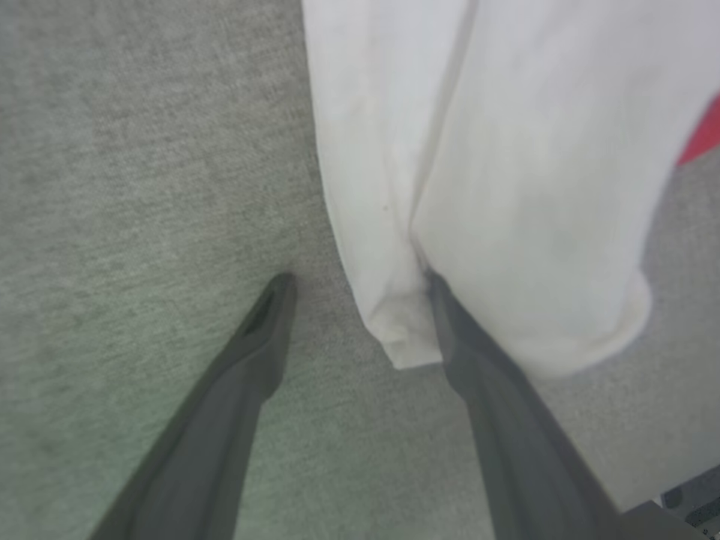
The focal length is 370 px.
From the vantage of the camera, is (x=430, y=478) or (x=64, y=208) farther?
(x=430, y=478)

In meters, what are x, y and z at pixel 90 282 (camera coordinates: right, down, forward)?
(-0.065, 0.003, 0.090)

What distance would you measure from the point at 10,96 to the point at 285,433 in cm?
10.5

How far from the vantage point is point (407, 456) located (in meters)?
0.111

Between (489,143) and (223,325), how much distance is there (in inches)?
3.22

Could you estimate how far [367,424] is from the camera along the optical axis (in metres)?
0.107

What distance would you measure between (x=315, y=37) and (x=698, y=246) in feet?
0.408

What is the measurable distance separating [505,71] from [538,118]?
0.015 meters

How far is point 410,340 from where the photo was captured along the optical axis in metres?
0.101

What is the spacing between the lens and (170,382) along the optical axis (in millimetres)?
98

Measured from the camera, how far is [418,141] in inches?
3.56

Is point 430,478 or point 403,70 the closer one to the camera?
point 403,70

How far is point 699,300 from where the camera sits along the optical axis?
108 mm

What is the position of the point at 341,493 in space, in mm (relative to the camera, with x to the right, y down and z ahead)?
(-6, 68, 112)

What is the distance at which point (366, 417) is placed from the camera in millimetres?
106

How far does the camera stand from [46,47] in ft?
0.259

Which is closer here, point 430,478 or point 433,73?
point 433,73

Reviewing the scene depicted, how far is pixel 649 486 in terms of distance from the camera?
4.84 inches

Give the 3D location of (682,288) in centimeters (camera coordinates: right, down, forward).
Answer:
(10.0, 0.6, 10.6)

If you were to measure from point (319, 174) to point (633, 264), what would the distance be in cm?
9.2

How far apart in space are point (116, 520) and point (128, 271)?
56 mm
